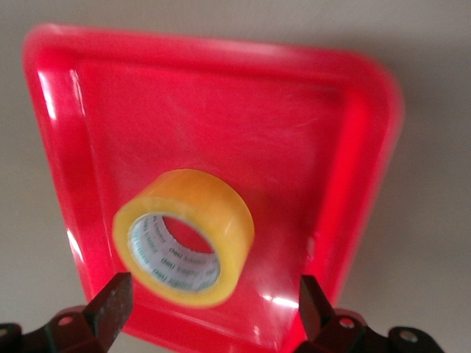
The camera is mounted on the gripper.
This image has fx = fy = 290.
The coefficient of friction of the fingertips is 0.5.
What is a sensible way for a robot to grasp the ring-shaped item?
Pinch it gently across its outer sides
To aim straight at the tray at pixel (x=221, y=96), how far up or down in the gripper's own frame should the gripper travel, in millimetres? Number only. Use signs: + is down.
-113
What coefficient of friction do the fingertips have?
0.5
Must the end effector translate rightward to align with the tape at pixel (x=185, y=235)?
Nope.
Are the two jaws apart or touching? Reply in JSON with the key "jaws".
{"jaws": "apart"}
Would moving the gripper 100 millimeters in its pointing direction leave it still before the tray at pixel (x=221, y=96)?
Nope.
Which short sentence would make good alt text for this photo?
A roll of yellow tape sits in a red tray, with two black gripper jaws at the bottom edge.
